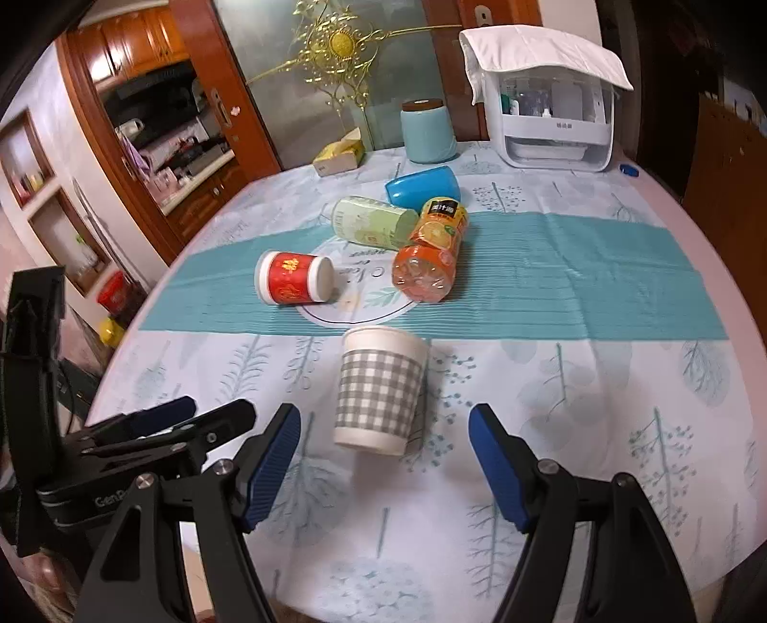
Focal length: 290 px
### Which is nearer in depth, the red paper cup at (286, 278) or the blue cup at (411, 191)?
The red paper cup sits closer.

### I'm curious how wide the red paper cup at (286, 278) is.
Looks like 5.9 centimeters.

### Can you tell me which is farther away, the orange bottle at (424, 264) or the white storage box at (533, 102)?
The white storage box is the more distant one.

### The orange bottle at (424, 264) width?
Best guess: 5.1 centimeters.

